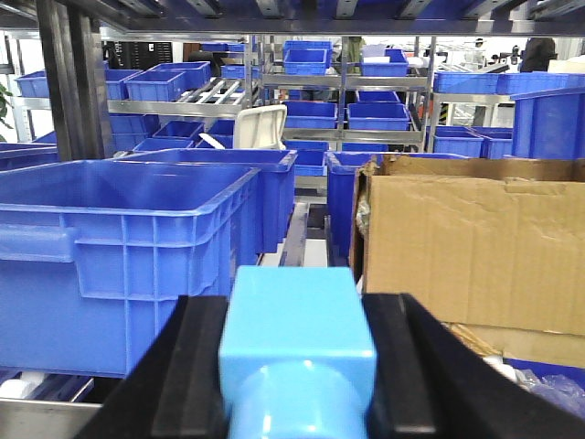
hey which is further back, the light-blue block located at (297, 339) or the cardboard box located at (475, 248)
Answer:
The cardboard box is further away.
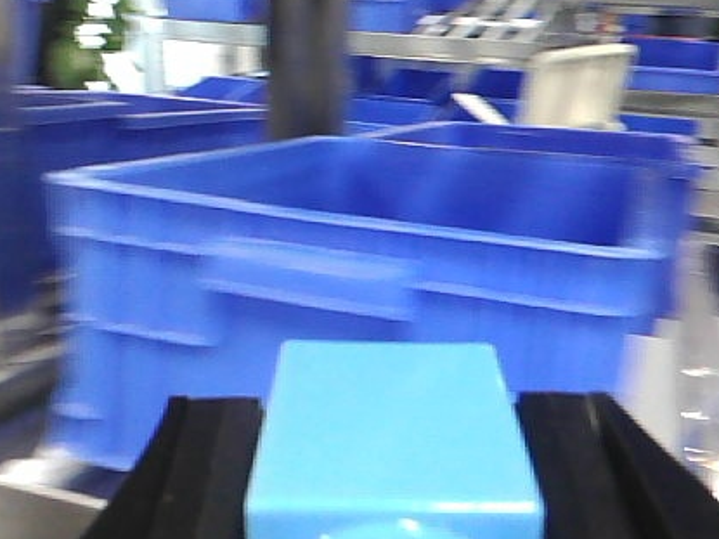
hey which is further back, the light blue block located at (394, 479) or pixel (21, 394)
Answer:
Pixel (21, 394) is further away.
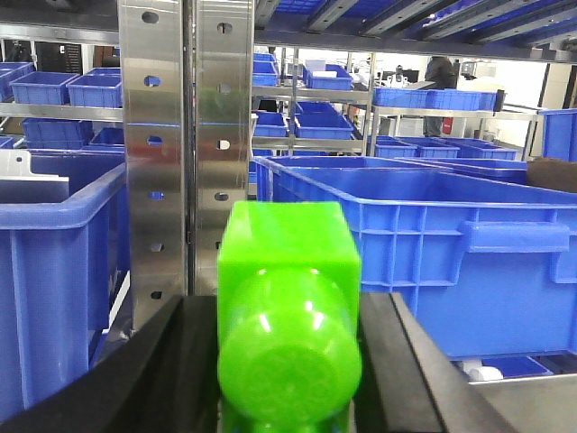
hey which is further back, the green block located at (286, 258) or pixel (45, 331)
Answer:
Pixel (45, 331) is further away.
